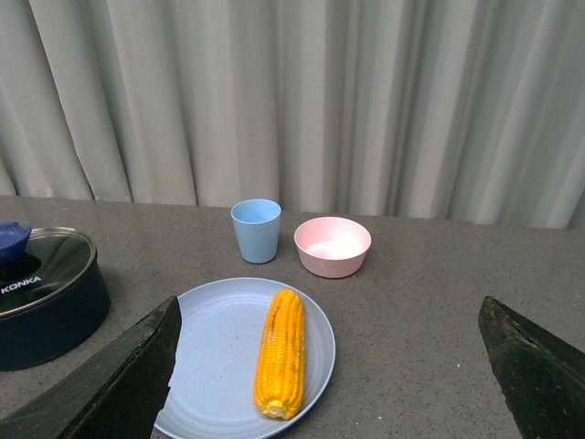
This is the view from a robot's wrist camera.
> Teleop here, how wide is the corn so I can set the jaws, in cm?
4.7 cm.
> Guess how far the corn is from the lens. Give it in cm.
34.0 cm.
